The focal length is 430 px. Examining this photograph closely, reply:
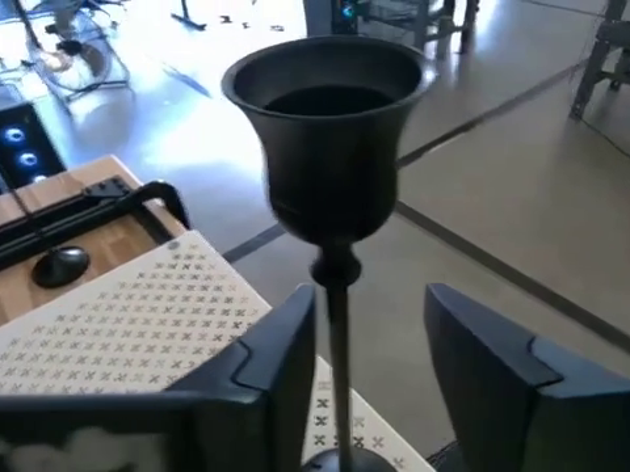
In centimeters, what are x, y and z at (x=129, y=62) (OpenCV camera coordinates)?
(-160.0, -150.5, 379.5)

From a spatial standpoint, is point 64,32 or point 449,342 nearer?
point 449,342

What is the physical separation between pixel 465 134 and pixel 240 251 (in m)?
1.469

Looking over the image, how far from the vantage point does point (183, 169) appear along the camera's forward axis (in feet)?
7.979

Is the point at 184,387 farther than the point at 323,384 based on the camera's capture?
No

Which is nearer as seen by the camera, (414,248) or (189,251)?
(189,251)

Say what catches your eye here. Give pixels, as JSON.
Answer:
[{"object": "tall black candle stick holder", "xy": [331, 171]}]

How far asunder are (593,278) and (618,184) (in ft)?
2.355

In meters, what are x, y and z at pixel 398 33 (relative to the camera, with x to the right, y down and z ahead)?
(0.650, -1.573, 3.283)

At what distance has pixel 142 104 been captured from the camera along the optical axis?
10.269 feet

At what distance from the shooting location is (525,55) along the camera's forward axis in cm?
328.8

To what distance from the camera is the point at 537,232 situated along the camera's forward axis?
177.8cm

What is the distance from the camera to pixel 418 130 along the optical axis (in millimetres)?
2524

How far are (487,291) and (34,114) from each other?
214.1 centimetres

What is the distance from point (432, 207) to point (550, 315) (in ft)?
2.336

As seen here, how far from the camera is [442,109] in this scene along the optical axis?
106.54 inches

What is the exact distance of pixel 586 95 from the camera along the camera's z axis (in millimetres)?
2415

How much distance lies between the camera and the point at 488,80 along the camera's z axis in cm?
298.0
